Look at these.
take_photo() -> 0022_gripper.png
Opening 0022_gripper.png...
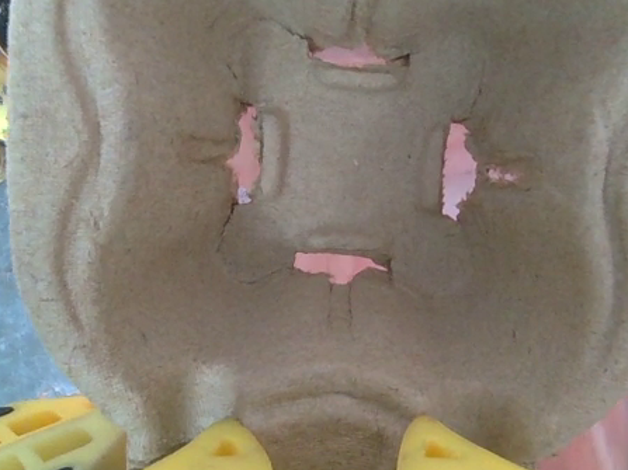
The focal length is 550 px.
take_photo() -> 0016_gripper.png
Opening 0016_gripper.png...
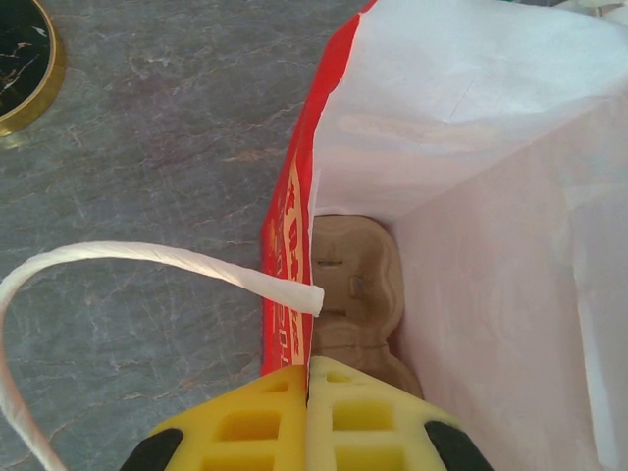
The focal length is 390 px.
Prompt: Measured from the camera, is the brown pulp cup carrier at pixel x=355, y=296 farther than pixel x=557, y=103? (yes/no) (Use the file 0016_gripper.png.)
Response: yes

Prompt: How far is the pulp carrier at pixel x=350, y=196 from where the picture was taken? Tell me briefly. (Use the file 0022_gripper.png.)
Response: Roughly 11.4 centimeters.

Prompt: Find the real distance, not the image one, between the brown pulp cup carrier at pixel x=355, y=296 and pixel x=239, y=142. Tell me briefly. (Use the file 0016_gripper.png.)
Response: approx 18.7 centimeters

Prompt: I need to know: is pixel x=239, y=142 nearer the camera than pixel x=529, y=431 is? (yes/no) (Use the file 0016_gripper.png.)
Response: no

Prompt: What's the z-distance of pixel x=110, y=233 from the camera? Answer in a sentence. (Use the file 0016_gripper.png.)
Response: I'd estimate 33.2 centimeters.

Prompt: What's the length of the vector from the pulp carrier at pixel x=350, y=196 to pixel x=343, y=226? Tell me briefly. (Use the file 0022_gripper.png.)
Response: About 0.6 centimeters.

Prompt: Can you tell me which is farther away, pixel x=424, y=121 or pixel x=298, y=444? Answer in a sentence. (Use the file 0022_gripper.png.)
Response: Pixel x=424, y=121, it's more distant.

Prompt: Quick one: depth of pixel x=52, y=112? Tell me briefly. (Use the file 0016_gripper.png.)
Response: Looks like 34.4 centimeters.

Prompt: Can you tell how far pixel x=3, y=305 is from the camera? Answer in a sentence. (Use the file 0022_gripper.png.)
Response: The camera is 50.3 centimeters from pixel x=3, y=305.

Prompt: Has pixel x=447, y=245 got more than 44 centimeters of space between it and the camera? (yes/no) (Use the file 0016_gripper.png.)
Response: no

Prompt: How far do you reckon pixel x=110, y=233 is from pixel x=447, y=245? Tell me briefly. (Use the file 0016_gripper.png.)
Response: Straight line: 27.4 centimeters.

